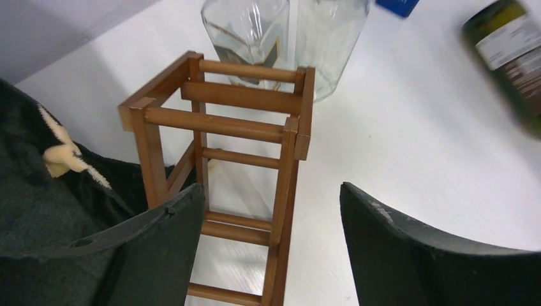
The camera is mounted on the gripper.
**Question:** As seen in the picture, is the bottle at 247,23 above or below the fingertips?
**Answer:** In the picture, the bottle at 247,23 is above the fingertips.

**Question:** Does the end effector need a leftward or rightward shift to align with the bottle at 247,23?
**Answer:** My answer: left.

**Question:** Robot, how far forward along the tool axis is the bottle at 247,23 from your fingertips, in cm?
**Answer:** It's 15.4 centimeters.

